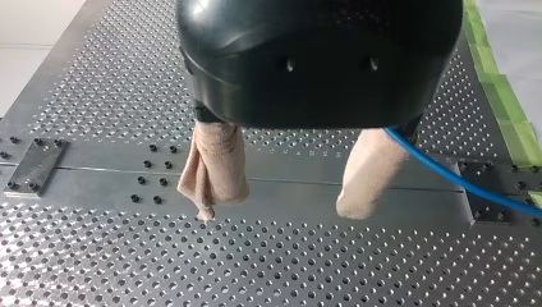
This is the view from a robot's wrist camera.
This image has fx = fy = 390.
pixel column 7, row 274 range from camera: 46.1 cm
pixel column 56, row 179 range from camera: 54.3 cm
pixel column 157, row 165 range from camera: 56.0 cm
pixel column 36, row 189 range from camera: 52.7 cm
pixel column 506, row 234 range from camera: 49.5 cm
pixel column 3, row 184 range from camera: 53.8 cm
